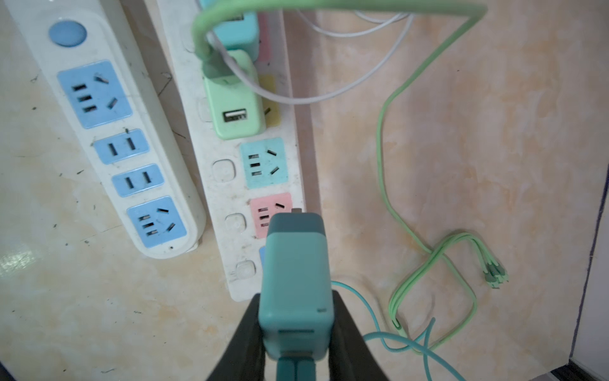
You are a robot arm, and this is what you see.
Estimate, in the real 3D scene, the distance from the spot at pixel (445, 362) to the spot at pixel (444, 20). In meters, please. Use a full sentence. From the spot at pixel (445, 362) to the spot at pixel (444, 20) it is 0.402 meters.
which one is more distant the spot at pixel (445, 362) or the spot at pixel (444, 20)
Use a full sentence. Of the spot at pixel (445, 362) and the spot at pixel (444, 20), the one with the larger depth is the spot at pixel (445, 362).
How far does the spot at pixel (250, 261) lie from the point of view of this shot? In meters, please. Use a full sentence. The spot at pixel (250, 261) has a depth from the camera of 0.185 meters.
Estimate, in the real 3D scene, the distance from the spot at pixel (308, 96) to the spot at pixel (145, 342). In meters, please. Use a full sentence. distance from the spot at pixel (308, 96) to the spot at pixel (145, 342) is roughly 0.285 meters
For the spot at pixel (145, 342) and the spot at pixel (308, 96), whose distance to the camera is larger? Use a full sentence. Of the spot at pixel (145, 342) and the spot at pixel (308, 96), the one farther from the camera is the spot at pixel (145, 342).
